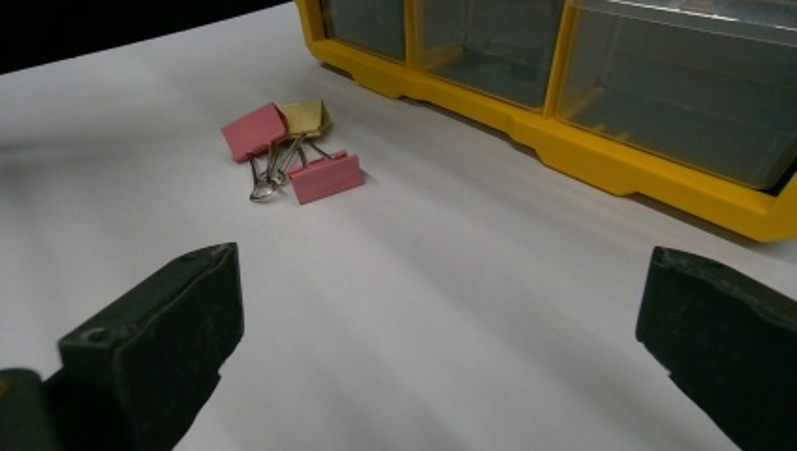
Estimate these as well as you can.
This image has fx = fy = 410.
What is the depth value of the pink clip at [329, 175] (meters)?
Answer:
0.247
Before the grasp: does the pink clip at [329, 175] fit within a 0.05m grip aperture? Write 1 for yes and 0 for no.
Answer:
1
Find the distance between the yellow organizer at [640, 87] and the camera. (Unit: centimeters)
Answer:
20.8
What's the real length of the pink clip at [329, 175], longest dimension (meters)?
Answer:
0.041
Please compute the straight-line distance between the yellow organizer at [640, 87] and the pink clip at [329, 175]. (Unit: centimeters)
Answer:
17.4
